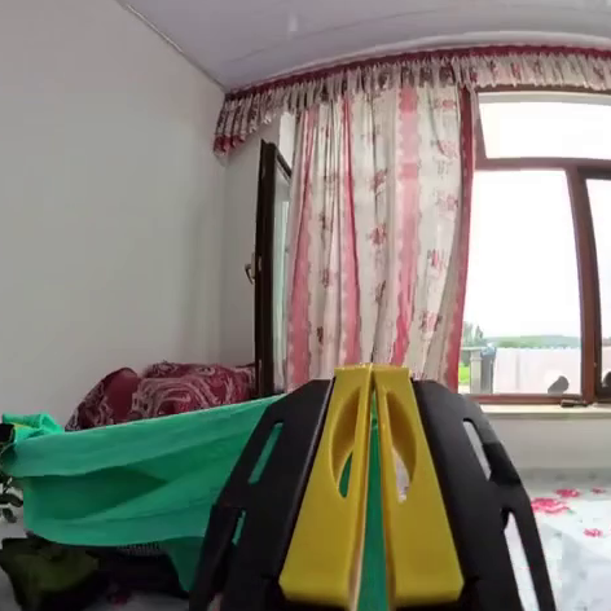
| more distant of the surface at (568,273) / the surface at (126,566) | The surface at (568,273) |
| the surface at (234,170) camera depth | 308 centimetres |
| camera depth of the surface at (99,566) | 89 centimetres |
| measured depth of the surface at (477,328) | 236 centimetres |
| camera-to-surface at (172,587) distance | 92 centimetres |
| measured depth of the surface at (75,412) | 179 centimetres |
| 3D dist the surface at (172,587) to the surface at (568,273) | 289 centimetres |
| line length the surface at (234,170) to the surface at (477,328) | 234 centimetres |
